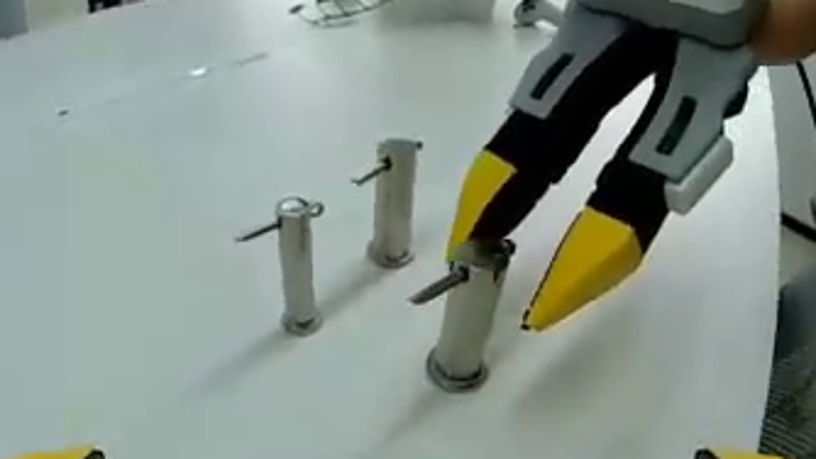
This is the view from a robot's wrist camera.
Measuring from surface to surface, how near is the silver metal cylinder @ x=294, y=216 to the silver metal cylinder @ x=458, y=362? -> 5.3 cm
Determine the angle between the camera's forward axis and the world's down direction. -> 55 deg
